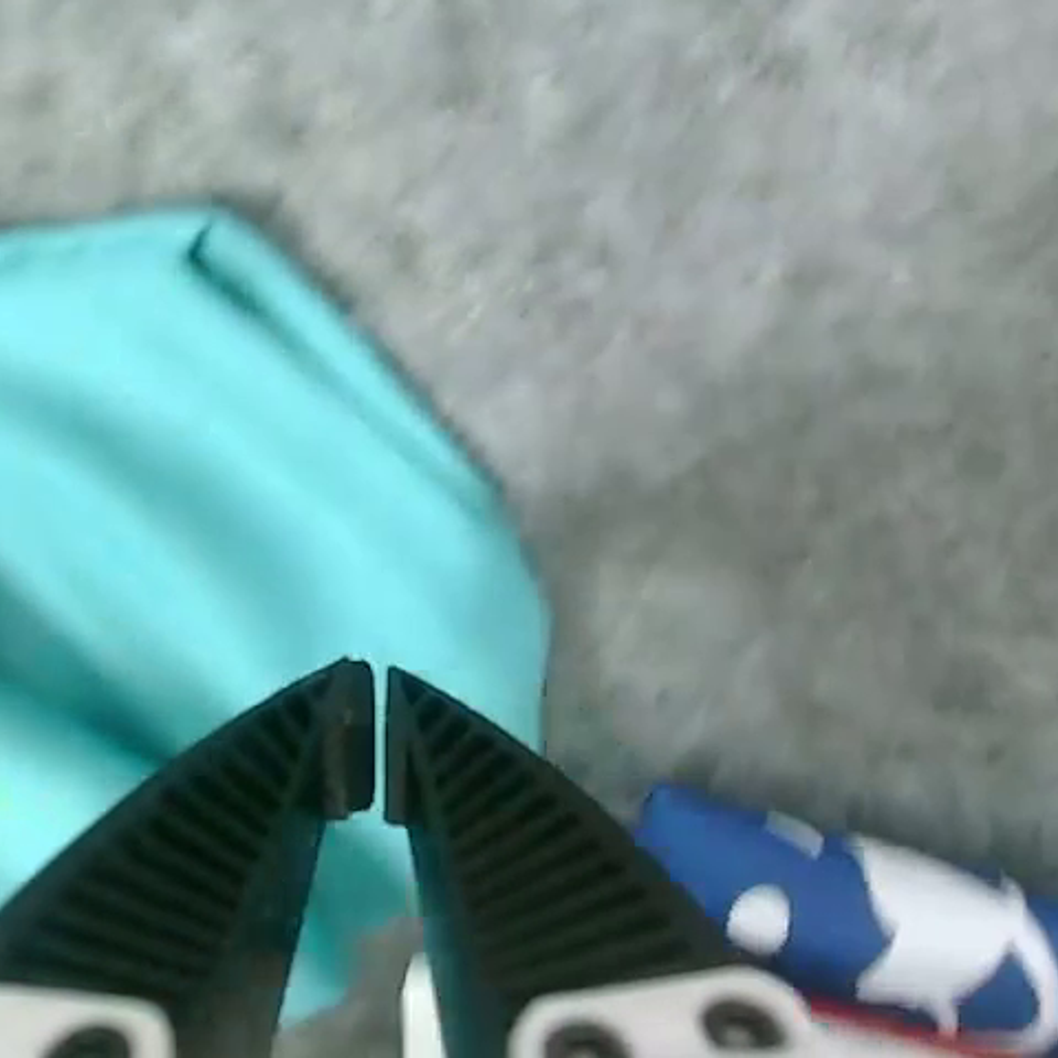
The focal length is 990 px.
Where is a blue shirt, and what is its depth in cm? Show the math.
Location: (865, 904)
Edges: (860, 1007), (910, 852)
Span in the image = sqrt((910 - 860)^2 + (1007 - 852)^2) = 163 px
Actual span: about 2.6 cm
Depth = focal length * actual span / span in the image = 990 * 2.6 / 163 = 15.8 cm
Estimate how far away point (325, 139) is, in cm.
12.7
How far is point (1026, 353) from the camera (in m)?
0.138
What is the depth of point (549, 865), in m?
0.094
